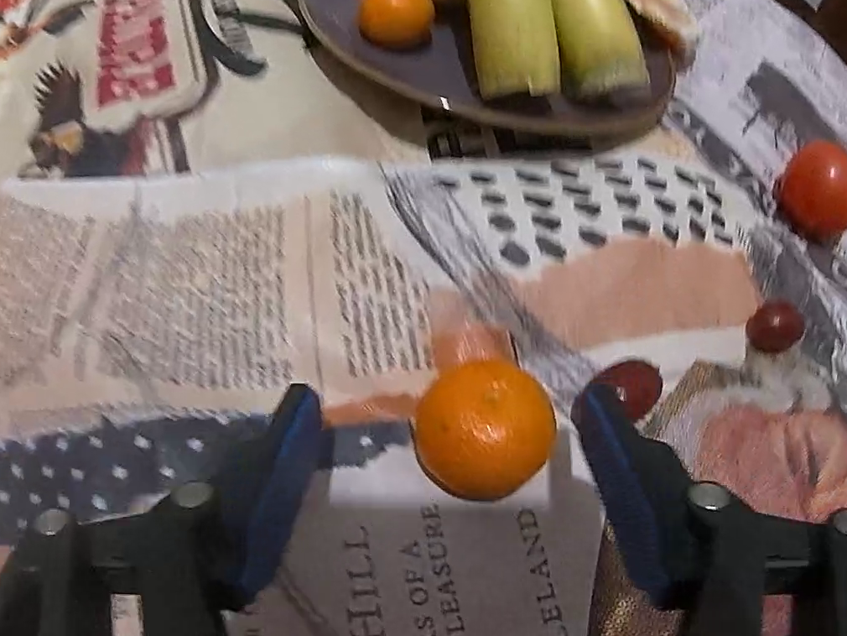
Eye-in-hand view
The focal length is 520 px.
**In terms of width, is the orange at 486,419 smaller than 8 cm? (yes/no)**
Yes.

**Compared to the dark round plate at 435,75, which way vertically is the orange at 486,419 in the image, down or up?**
Down.

**depth check: moving the orange at 486,419 to the dark round plate at 435,75, does it go closer to the camera or farther from it?**
Farther.

